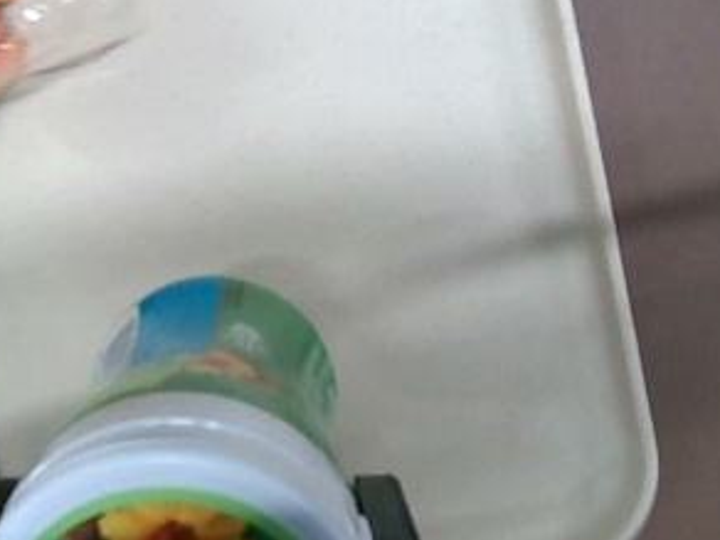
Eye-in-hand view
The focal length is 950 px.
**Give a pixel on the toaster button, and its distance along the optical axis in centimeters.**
toaster button not found

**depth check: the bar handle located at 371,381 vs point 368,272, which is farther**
not in the image

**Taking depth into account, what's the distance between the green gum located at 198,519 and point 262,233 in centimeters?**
14.3 centimetres

